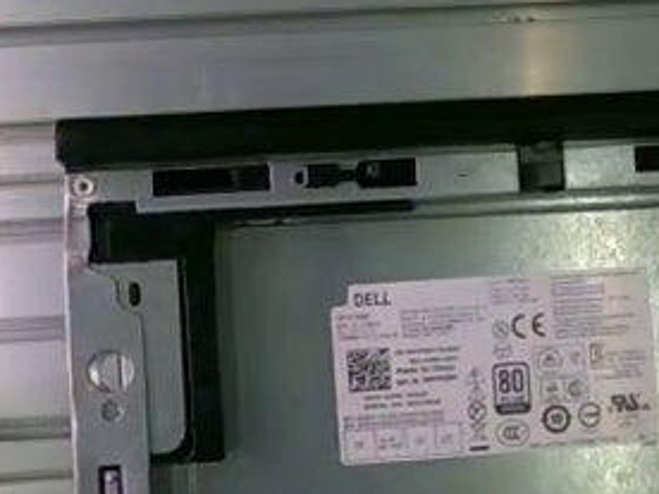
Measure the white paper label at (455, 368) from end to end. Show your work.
Actual span ~ 7.7 cm
Edges: (335, 376), (652, 355)
Span in the image = sqrt((652 - 335)**2 + (376 - 355)**2) = 318 px
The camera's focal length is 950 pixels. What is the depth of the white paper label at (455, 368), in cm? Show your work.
Distance = focal length * actual span / span in the image = 950 * 7.7 / 318 = 23.0 cm
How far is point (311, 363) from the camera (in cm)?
22.5
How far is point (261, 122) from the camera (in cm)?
21.5
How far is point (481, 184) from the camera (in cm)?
21.7
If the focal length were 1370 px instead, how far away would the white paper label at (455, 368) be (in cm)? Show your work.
Distance = focal length * actual span / span in the image = 1370 * 7.7 / 318 = 33.2 cm
